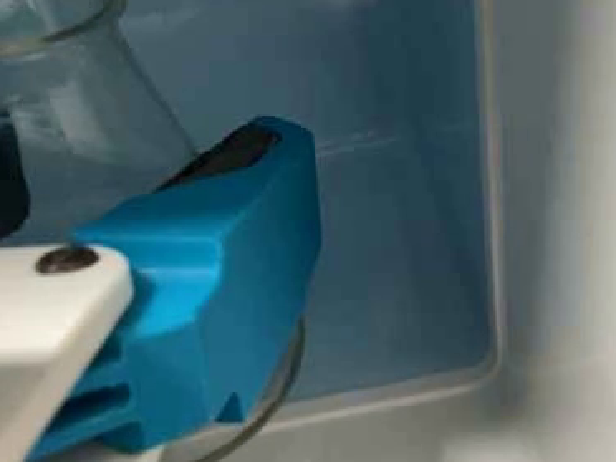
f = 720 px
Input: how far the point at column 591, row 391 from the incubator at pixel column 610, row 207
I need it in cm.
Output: 3.8 cm
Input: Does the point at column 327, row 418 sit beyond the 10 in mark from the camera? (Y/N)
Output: N
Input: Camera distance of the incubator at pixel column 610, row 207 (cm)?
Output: 10.1 cm
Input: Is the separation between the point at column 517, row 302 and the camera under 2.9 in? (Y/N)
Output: N
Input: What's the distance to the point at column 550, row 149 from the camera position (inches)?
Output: 4.8 in
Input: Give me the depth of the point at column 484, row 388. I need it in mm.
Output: 185 mm
